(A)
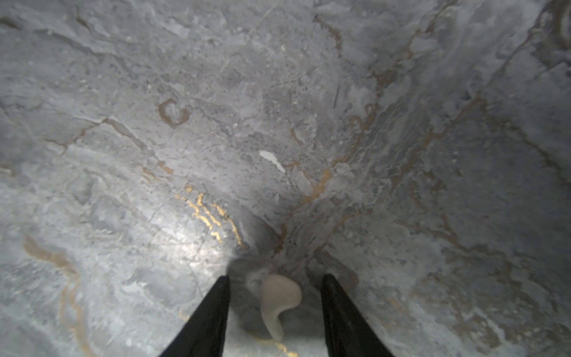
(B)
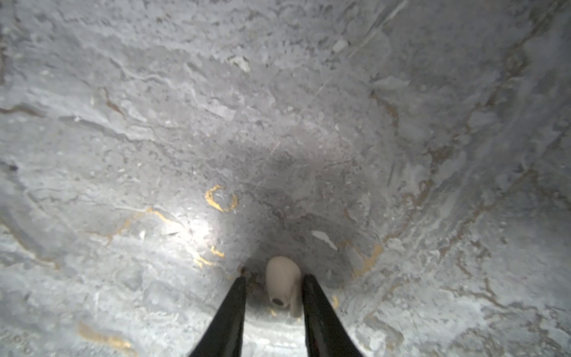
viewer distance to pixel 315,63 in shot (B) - 0.08 metres
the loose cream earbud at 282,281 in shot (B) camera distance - 0.09 metres
